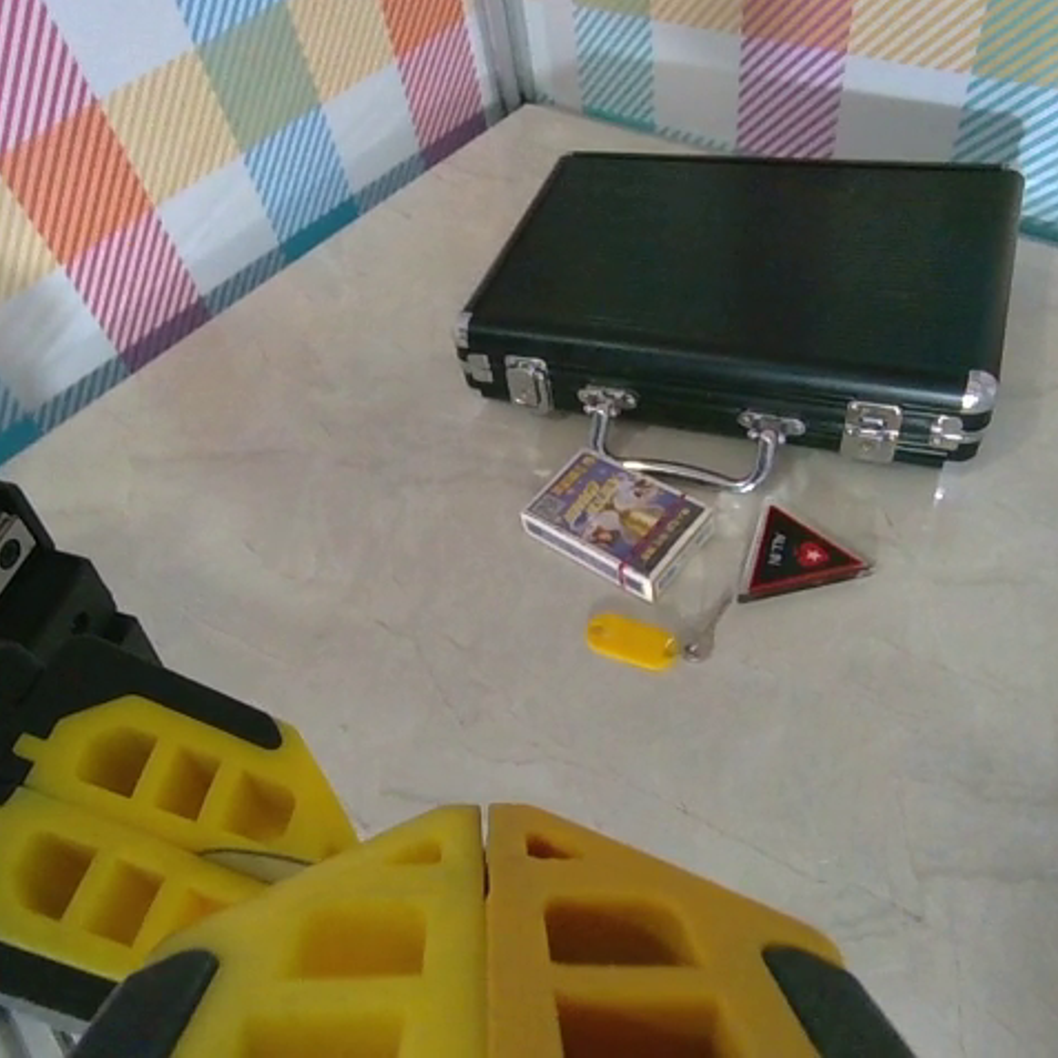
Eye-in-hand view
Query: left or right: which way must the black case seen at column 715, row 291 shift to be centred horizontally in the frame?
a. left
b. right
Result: a.
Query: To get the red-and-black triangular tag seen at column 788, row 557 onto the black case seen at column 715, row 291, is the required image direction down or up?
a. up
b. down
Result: a.
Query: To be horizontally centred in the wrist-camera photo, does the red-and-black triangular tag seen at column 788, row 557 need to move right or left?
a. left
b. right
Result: a.
